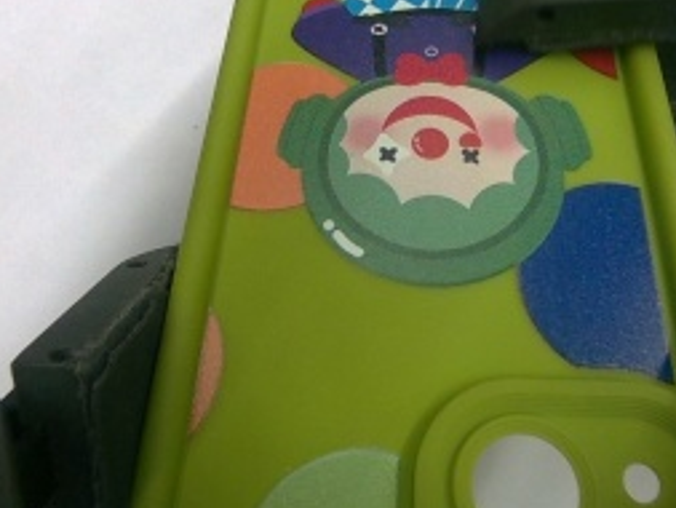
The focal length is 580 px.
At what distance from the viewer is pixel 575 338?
0.230 ft

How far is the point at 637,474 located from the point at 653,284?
0.078ft

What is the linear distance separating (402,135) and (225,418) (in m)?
0.046

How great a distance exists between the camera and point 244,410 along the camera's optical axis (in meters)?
0.071

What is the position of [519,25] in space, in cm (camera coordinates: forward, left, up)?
(8.6, -2.8, 3.5)

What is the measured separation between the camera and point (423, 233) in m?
0.078

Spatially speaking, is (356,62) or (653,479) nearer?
(653,479)

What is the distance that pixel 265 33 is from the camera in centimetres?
9.7

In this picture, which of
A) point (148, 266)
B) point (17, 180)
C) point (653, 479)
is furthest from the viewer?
point (17, 180)

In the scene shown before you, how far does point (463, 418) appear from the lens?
0.066m

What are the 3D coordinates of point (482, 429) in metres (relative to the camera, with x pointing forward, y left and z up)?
(0.065, -0.016, -0.020)

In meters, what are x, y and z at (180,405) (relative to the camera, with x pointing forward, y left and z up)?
(0.072, 0.019, -0.018)

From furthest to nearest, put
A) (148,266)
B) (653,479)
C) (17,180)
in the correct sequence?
(17,180)
(148,266)
(653,479)

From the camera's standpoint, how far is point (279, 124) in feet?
0.292

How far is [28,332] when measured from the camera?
16.5 cm

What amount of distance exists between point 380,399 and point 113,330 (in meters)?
0.032

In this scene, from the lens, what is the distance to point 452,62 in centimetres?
9.0

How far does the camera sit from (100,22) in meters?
0.205

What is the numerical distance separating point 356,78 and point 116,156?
4.70 inches

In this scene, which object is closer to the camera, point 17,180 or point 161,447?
point 161,447

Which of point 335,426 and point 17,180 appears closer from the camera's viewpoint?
point 335,426

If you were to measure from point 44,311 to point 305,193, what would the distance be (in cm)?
11.8

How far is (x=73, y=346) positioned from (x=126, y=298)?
0.011 metres
